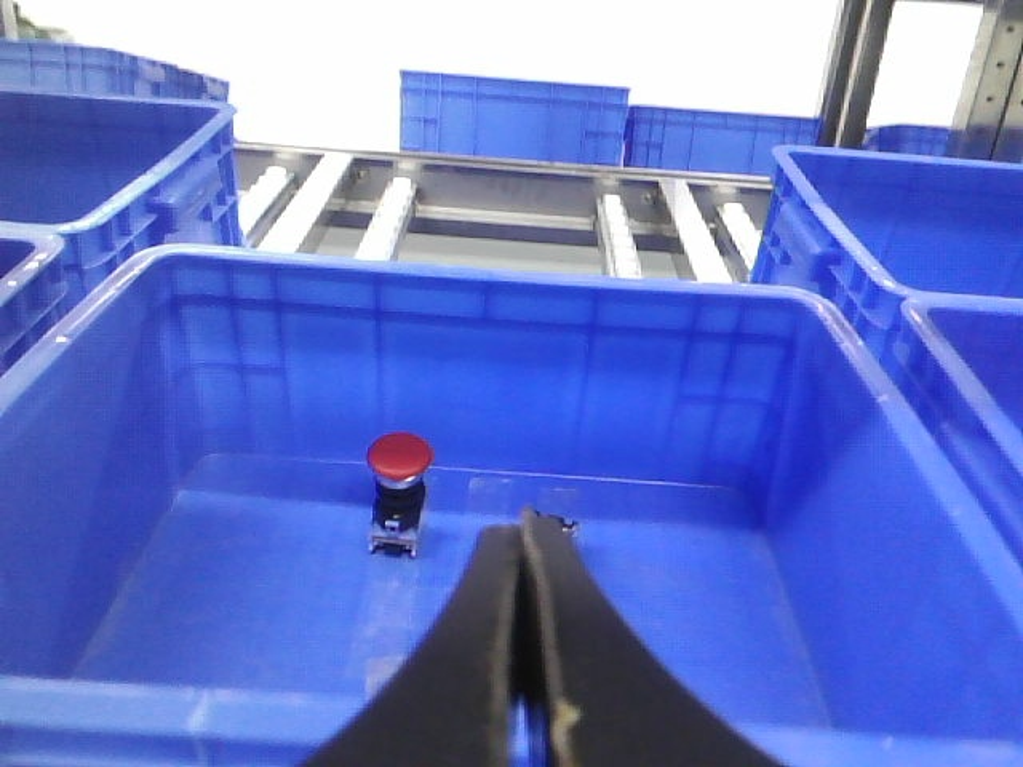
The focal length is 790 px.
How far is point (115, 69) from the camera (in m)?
1.43
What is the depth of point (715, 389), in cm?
53.1
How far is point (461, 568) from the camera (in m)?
0.50
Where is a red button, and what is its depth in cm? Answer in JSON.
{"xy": [400, 456], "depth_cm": 47.1}
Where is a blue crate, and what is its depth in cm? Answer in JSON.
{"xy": [453, 112], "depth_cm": 146.7}
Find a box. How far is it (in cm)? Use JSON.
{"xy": [34, 286], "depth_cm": 45.3}
